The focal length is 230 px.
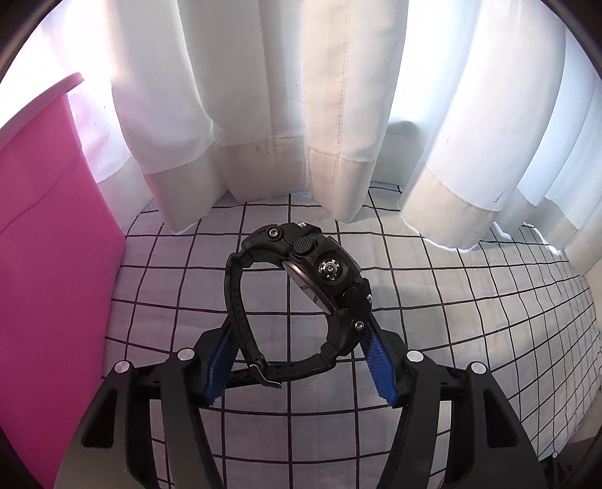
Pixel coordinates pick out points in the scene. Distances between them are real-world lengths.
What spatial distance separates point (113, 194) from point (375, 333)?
11.64 inches

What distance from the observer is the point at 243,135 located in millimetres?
205

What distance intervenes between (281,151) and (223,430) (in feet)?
0.842

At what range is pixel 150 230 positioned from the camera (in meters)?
0.221

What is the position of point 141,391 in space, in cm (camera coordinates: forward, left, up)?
(5.8, 5.8, -5.0)

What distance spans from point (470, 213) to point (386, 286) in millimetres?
132

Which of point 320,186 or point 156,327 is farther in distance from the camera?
point 320,186

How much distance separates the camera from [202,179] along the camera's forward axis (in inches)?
8.98

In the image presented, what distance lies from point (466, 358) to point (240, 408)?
19.1 cm

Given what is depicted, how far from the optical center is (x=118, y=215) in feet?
0.717

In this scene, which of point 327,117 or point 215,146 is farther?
point 215,146

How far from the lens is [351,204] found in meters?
0.225

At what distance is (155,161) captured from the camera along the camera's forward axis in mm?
181

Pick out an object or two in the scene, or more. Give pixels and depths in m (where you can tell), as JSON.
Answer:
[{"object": "pink plastic tub", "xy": [45, 241]}, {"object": "chunky black wristwatch", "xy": [319, 278], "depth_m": 0.087}]

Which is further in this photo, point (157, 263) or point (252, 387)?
point (157, 263)

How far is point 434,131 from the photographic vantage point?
0.187 m

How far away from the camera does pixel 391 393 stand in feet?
0.206

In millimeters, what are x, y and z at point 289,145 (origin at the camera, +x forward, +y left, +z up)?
(221, 11, 111)
